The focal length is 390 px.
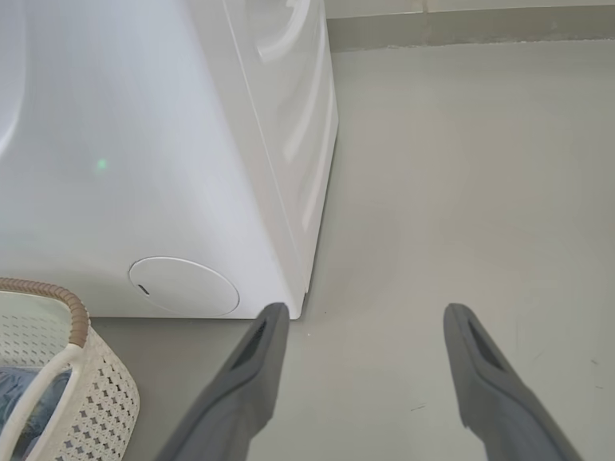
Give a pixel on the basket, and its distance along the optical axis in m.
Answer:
[103,424], 0.336 m

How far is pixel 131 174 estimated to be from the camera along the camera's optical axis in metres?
0.293

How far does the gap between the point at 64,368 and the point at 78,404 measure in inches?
1.49

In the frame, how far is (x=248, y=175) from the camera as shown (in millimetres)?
278

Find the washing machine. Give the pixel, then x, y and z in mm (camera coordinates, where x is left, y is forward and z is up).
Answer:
(81,140), at (147, 276, 58)

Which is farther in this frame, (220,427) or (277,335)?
(277,335)

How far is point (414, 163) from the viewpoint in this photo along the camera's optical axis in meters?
0.600

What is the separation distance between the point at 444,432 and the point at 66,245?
0.375 metres

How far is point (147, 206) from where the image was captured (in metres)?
0.316

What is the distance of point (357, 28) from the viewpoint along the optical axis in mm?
884

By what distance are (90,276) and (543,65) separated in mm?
853

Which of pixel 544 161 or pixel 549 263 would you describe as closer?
pixel 549 263

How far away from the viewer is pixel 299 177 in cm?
40.7

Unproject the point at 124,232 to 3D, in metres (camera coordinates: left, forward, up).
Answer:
(0.151, 0.345, -0.002)

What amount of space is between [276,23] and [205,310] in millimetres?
284

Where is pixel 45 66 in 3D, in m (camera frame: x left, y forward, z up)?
(0.147, 0.239, 0.092)

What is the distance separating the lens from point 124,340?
0.462 m

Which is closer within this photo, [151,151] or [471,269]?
[151,151]

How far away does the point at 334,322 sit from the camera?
1.411 ft
